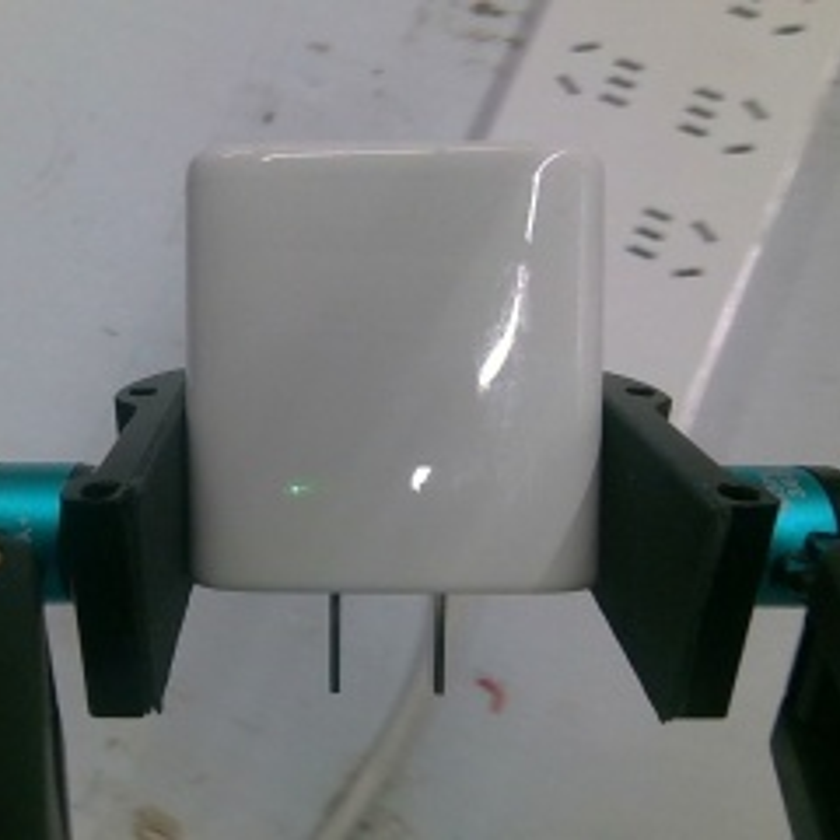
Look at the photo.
the white charger block @ (393, 292) width estimate: 1.9 inches
closer to camera (the power strip @ (677, 89) vs the white charger block @ (393, 292)): the white charger block
